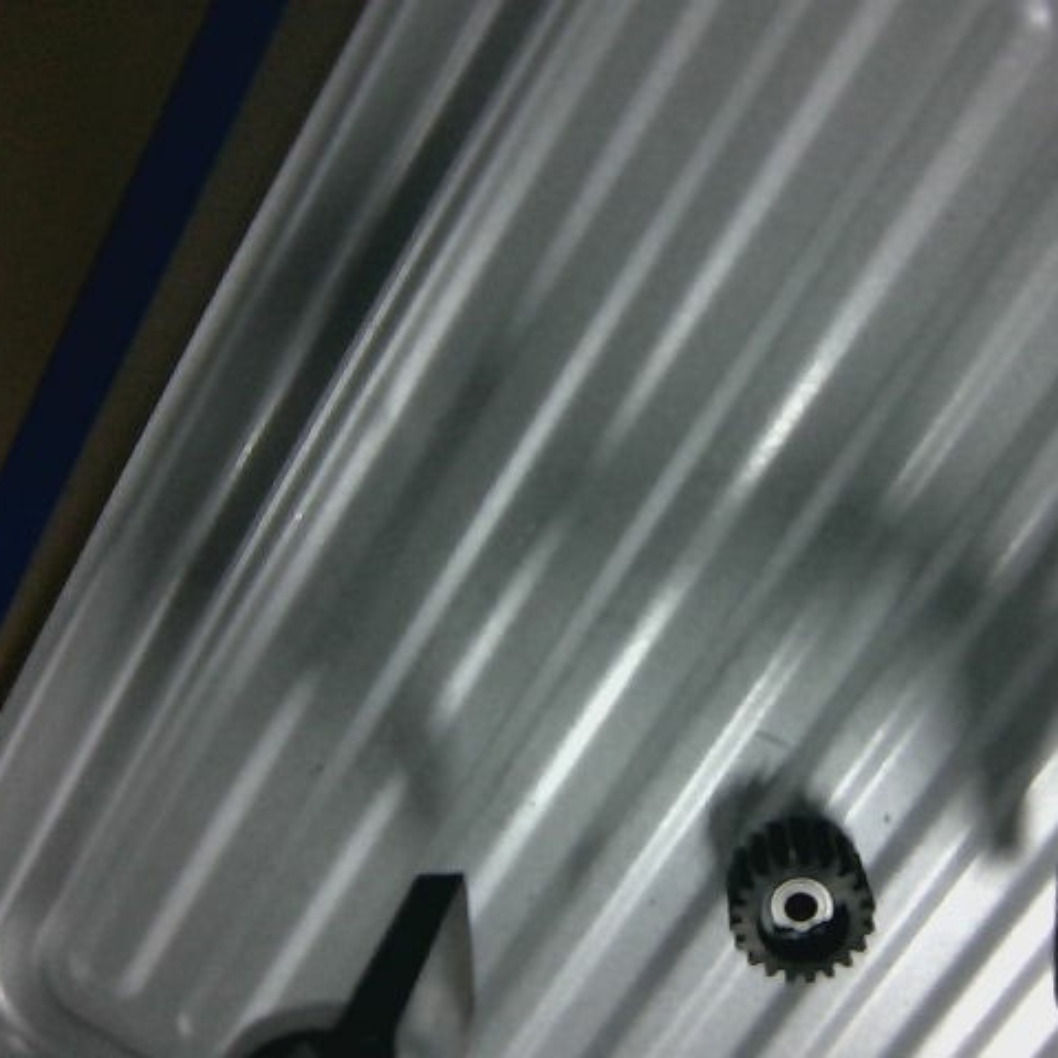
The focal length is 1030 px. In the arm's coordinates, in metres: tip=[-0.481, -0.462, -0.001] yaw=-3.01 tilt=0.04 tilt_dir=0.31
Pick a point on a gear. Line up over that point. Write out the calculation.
Gear: pixel (796, 882)
Where the gripper would land: (756, 898)
Gap right in the picture ≈ 0.006 m
Gap up in the picture ≈ 0.007 m
Picture right, in the arm's axes = (cos(yaw), sin(yaw)) = (cos(-3.01), sin(-3.01)) = (-0.991, -0.131)
Picture up, in the arm's axes = (-sin(yaw), cos(yaw)) = (0.131, -0.991)
Move = gap right × picture right + gap up × picture up = 0.006 × (-0.991, -0.131) + 0.007 × (0.131, -0.991) = (-0.005, -0.008) m
Goal = tip + move = (-0.481, -0.462) + (-0.005, -0.008) = (-0.486, -0.470) m
Distance to move = √((-0.005)² + (-0.008)²) = 0.009 m
Lined up before the move (within 0.02 m)? 0.009 < 0.02, so yes
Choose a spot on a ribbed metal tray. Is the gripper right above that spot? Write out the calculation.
Ribbed metal tray: pixel (708, 417)
Where the gripper would land: (756, 898)
Gap right in the picture ≈ -0.006 m
Gap up in the picture ≈ 0.074 m
Picture right, in the arm's axes = (cos(yaw), sin(yaw)) = (cos(-3.01), sin(-3.01)) = (-0.991, -0.131)
Picture up, in the arm's axes = (-sin(yaw), cos(yaw)) = (0.131, -0.991)
Move = gap right × picture right + gap up × picture up = -0.006 × (-0.991, -0.131) + 0.074 × (0.131, -0.991) = (0.016, -0.073) m
Goal = tip + move = (-0.481, -0.462) + (0.016, -0.073) = (-0.465, -0.535) m
Distance to move = √(0.016² + (-0.073)²) = 0.075 m
Lined up (within 0.02 m)? 0.075 ≥ 0.02, so no
